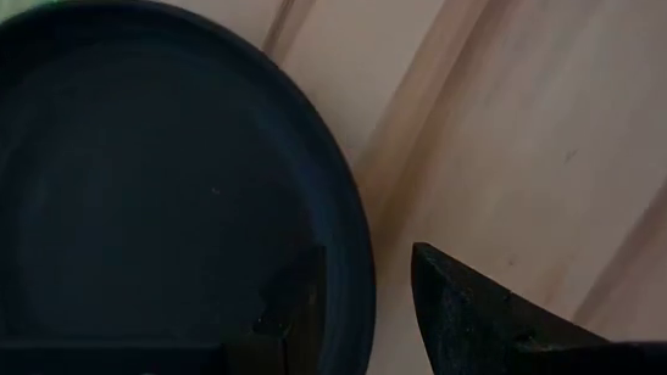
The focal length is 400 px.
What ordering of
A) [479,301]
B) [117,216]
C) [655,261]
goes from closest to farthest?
[479,301], [655,261], [117,216]

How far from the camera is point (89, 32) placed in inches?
5.60

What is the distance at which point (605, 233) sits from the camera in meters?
0.13

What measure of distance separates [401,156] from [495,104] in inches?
1.43

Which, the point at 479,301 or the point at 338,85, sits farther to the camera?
the point at 338,85

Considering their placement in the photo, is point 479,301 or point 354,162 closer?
point 479,301

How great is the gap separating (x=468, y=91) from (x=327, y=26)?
0.183ft

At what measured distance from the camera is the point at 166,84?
0.15 meters

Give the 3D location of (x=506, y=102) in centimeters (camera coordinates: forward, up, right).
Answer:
(13.4, 2.9, 5.9)

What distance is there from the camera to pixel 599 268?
0.13m

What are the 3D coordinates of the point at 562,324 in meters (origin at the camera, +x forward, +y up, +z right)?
(0.062, -0.022, 0.037)

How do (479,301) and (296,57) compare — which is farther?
(296,57)

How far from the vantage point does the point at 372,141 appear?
0.14 m

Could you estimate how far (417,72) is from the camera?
13.9 cm

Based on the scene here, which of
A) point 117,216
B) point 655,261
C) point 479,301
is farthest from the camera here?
point 117,216

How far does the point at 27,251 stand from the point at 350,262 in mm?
139

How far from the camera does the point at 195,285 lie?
153mm

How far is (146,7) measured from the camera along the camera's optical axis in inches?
5.21

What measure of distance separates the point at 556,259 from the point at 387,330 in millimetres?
65

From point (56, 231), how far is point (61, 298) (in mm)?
28

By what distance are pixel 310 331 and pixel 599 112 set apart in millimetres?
119

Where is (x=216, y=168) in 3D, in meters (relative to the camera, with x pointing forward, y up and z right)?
(0.148, 0.007, -0.043)

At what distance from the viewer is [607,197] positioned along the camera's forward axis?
0.13 metres
